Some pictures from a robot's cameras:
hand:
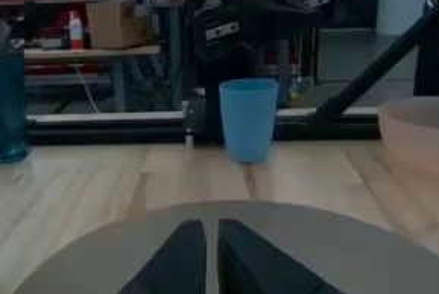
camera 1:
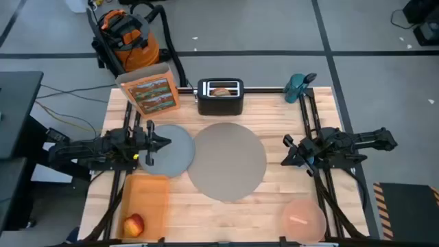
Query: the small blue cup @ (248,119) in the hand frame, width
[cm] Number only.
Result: 7.1
